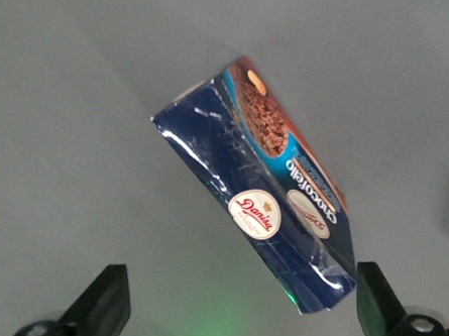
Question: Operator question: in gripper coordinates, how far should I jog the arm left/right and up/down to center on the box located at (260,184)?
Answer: It's 0.009 m right and 0.025 m up.

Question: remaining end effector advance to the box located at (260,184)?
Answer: 0.031 m more.

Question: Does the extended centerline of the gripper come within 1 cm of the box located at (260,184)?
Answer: no

